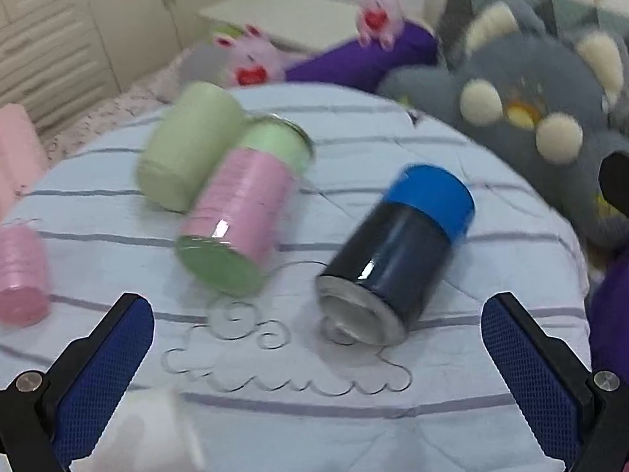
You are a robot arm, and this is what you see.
Camera's view: is rightward or leftward the way to push the pink cup at (13,259) so it ends up touching the blue-and-black glossy cylindrical cup at (375,288)? rightward
After a 90-degree counterclockwise rotation of the image, is the pink cup at (13,259) positioned above or below the blue-and-black glossy cylindrical cup at (375,288)? below
